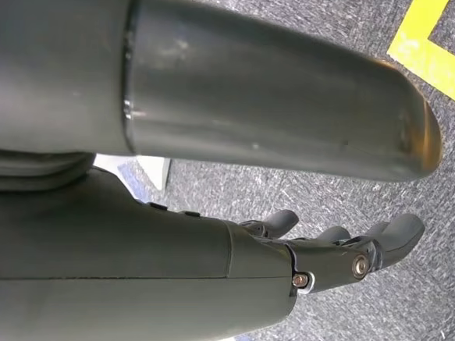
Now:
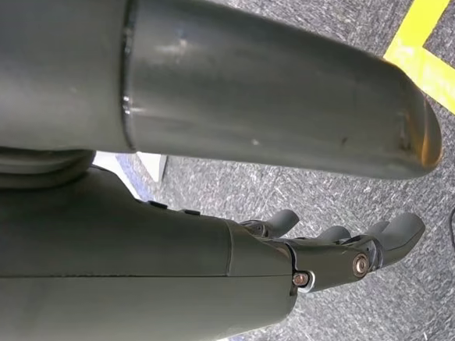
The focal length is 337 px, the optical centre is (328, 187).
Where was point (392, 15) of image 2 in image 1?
[395, 9]
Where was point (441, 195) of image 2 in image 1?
[453, 190]
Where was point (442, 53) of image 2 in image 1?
[449, 44]
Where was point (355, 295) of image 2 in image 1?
[368, 296]
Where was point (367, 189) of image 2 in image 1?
[376, 187]
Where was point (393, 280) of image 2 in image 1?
[407, 279]
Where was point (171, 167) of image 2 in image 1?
[174, 174]
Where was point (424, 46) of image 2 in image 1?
[430, 38]
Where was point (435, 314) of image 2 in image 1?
[452, 312]
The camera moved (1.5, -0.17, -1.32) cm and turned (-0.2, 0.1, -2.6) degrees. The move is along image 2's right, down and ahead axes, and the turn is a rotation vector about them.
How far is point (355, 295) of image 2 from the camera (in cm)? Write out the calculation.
Same point in image 1: (368, 296)
Lens distortion: small
With the camera's turn undone = (368, 296) rotated by (0.2, -0.1, 2.6) degrees = (362, 296)
Shift in x = 362 − 355 = 7 px, too small to triangulate
Depth by eye ≈ 74.4 cm
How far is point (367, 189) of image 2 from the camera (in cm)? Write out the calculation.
Same point in image 1: (376, 187)
Lens distortion: small
With the camera's turn undone = (376, 187) rotated by (0.2, -0.1, 2.6) degrees = (375, 188)
Shift in x = 375 − 367 = 8 px, too small to triangulate
Depth by eye ≈ 68.4 cm
